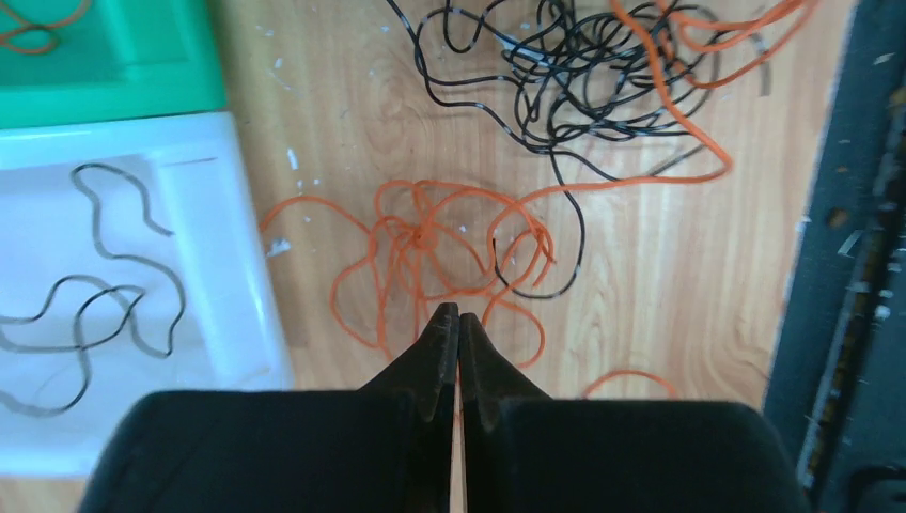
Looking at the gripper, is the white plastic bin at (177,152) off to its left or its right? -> left
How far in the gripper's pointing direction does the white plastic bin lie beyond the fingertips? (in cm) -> 4.4 cm
